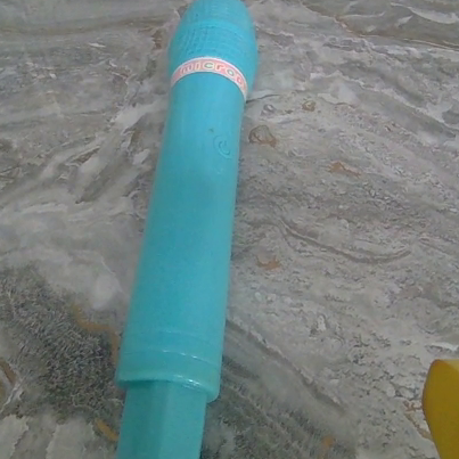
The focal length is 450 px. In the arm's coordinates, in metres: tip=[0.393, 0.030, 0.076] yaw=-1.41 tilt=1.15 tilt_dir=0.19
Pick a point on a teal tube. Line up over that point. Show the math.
Teal tube: pixel (196, 174)
Spot straight below the gripper: (205, 440)
Gap right in the image ≈ -0.002 m
Gap up in the image ≈ 0.089 m
Image right, in the arm's axes = (cos(yaw), sin(yaw)) = (cos(-1.41), sin(-1.41)) = (0.160, -0.987)
Image up, in the arm's axes = (-sin(yaw), cos(yaw)) = (0.987, 0.160)
Move = gap right × image right + gap up × image up = -0.002 × (0.160, -0.987) + 0.089 × (0.987, 0.160) = (0.088, 0.016) m
New position = tip + move = (0.393, 0.030) + (0.088, 0.016) = (0.481, 0.046) m
Length of the move = √(0.088² + 0.016²) = 0.089 m
Lined up before the move (within 0.02 m)? 0.089 ≥ 0.02, so no
